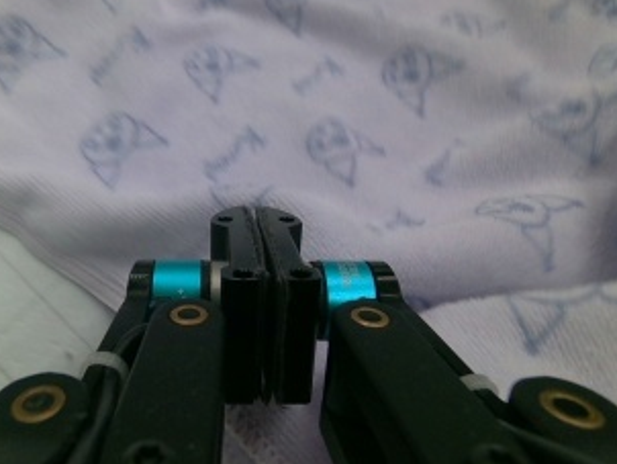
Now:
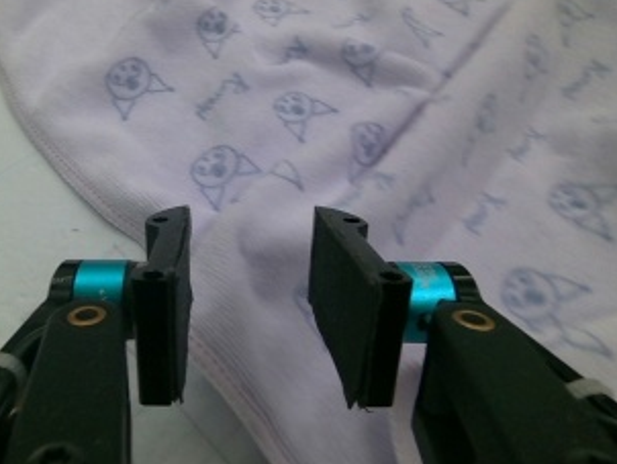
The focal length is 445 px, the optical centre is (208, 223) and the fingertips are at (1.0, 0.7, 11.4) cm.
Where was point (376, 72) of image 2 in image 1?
[305, 19]
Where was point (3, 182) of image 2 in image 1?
out of view
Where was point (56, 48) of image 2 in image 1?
out of view
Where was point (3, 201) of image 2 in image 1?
out of view
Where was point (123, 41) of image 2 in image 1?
out of view
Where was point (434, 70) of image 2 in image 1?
[373, 11]
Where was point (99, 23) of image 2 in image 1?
out of view
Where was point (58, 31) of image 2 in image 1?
out of view
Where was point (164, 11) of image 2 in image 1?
out of view
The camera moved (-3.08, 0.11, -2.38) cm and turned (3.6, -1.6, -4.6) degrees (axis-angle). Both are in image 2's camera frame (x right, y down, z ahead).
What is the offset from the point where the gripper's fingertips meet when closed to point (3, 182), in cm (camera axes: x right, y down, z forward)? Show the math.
In image 1: out of view, so can't triangulate
Depth ~ 17.1 cm
Right of the camera = (x - centre x) * depth / focal length = (3 - 208) * 17.1 / 445 = -7.9 cm
Down from the camera = (y - centre y) * depth / focal length = (182 - 223) * 17.1 / 445 = -1.6 cm
From the fingertips = (right, down, depth) - fingertips = (-7.9, -1.6, 17.1) - (1.0, 0.7, 11.4) = (-8.9, -2.3, 5.7) cm
Between the fingers? no
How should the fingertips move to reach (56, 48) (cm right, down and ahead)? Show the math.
In image 1: out of view, so can't triangulate
Depth ~ 21.4 cm
Right of the camera = (x - centre x) * depth / focal length = (56 - 208) * 21.4 / 445 = -7.3 cm
Down from the camera = (y - centre y) * depth / focal length = (48 - 223) * 21.4 / 445 = -8.4 cm
From the fingertips = (right, down, depth) - fingertips = (-7.3, -8.4, 21.4) - (1.0, 0.7, 11.4) = (-8.3, -9.1, 10.0) cm
Between the fingers? no
